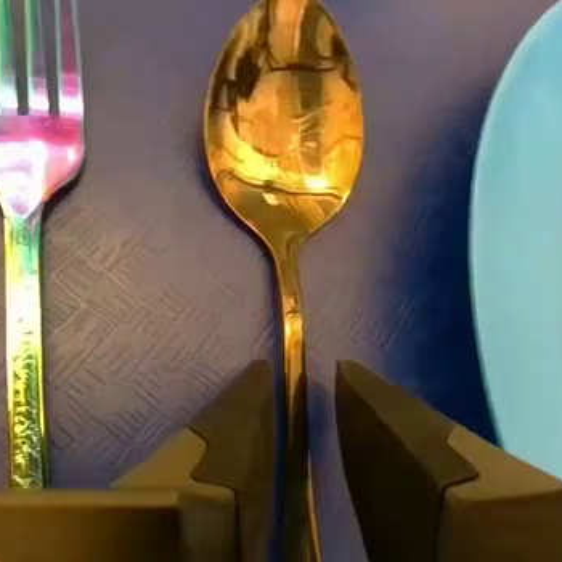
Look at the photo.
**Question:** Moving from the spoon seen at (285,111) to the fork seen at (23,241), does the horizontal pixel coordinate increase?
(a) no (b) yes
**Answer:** (a)

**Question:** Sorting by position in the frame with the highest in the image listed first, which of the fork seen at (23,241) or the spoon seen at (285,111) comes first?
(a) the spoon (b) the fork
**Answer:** (a)

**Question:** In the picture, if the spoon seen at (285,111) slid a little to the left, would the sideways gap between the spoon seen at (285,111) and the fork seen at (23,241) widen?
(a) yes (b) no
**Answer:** (b)

